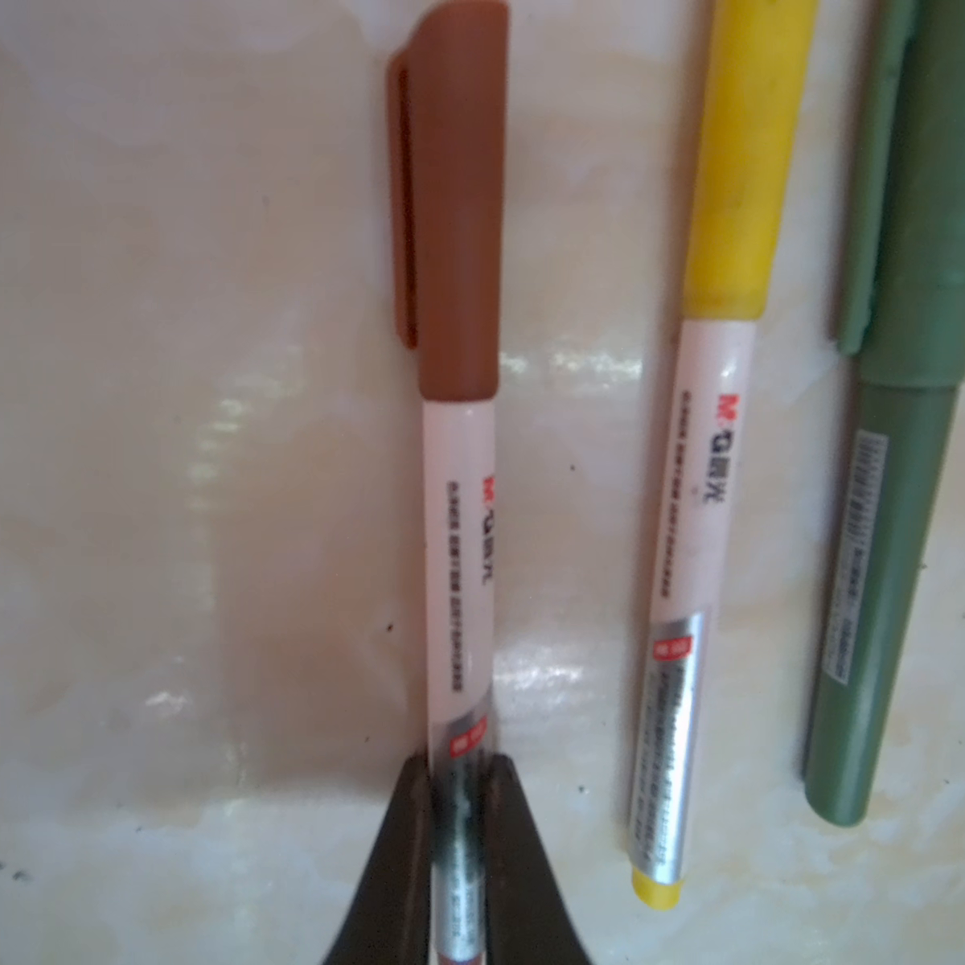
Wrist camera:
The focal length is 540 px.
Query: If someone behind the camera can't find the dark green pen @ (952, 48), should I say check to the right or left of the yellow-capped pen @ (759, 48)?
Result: right
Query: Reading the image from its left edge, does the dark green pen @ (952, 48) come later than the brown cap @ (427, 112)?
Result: yes
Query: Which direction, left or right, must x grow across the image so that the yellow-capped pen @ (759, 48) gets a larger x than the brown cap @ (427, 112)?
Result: right
